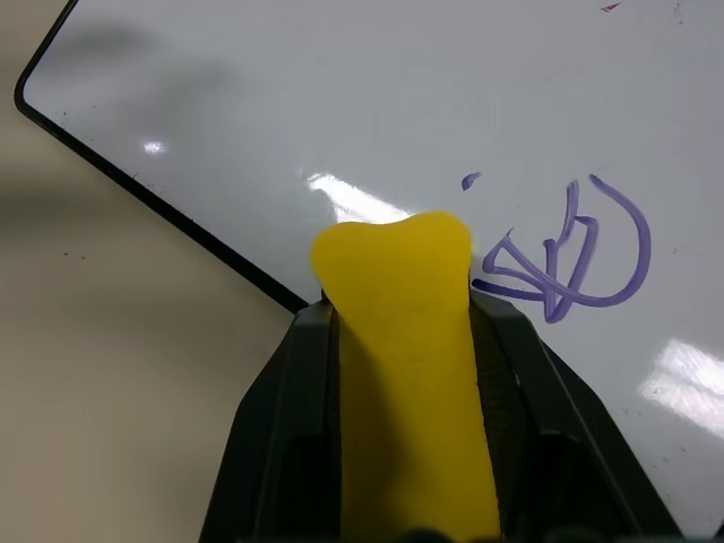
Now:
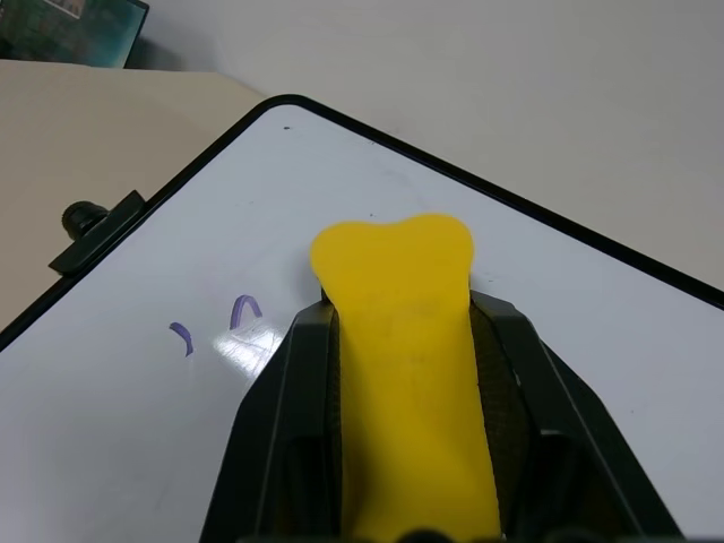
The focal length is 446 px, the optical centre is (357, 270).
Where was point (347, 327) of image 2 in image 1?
moved
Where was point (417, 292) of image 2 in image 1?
moved
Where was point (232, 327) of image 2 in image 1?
out of view
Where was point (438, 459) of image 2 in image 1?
moved
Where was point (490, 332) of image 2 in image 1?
on the gripper
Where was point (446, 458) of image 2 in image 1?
moved
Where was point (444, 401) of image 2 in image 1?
moved
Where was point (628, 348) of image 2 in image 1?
out of view
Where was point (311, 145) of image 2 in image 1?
out of view
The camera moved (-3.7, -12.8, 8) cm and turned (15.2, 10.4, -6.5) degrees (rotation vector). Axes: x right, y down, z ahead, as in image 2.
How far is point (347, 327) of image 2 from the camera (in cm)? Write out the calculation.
In image 1: it moved, so can't triangulate
Depth ≈ 9.4 cm
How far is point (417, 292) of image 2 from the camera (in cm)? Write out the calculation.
In image 1: it moved, so can't triangulate
Depth ≈ 9.4 cm
